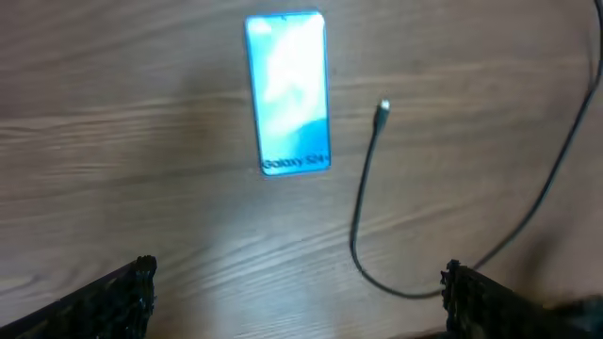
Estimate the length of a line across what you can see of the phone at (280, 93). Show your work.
Real size ≈ 7.5 cm
Endpoints: (252, 96), (327, 90)
Apparent size = √((327 − 252)² + (96 − 90)²) = 75 px
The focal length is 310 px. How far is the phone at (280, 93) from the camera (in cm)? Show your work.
Distance = focal length × real size ÷ apparent size = 310 × 7.5 ÷ 75 = 31.0 cm
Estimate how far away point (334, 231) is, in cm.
36.5
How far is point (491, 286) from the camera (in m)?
0.077
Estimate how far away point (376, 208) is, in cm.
36.6
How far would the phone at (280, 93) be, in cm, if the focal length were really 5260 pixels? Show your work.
Distance = focal length × real size ÷ apparent size = 5260 × 7.5 ÷ 75 = 526.0 cm
